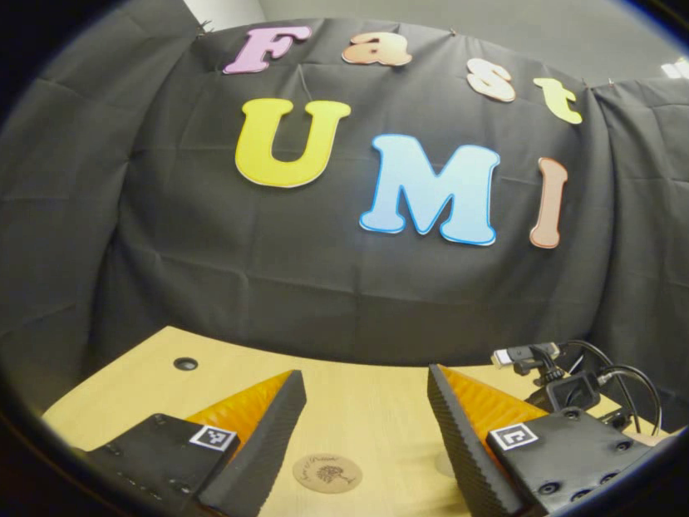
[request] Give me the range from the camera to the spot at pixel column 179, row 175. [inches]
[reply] 29.3 in
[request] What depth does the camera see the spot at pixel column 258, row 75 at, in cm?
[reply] 72.8 cm
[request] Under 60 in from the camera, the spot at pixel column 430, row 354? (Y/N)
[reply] Y
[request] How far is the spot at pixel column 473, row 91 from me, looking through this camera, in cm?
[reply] 72.2 cm
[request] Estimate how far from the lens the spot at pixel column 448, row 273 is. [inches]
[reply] 29.6 in
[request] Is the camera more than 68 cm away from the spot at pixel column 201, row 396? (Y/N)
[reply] N
